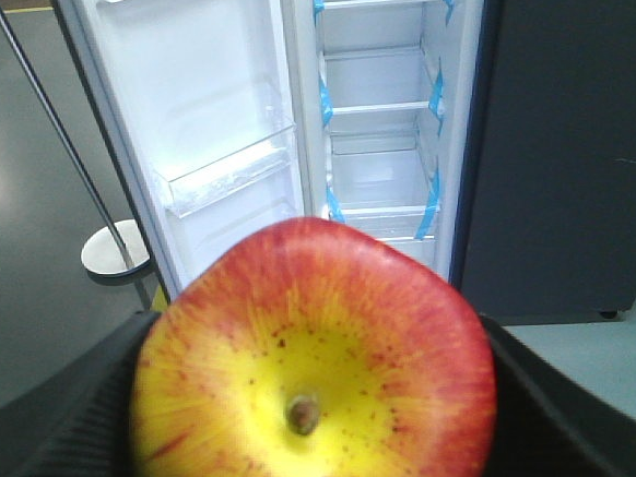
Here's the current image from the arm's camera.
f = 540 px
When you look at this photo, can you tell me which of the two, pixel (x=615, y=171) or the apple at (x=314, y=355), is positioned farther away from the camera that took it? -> Pixel (x=615, y=171).
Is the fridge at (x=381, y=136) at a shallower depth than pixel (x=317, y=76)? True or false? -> False.
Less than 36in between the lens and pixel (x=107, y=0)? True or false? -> True.
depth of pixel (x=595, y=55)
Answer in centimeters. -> 101.7cm.
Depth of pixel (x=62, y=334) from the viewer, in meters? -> 1.692m.
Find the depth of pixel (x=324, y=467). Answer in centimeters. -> 8.7cm.
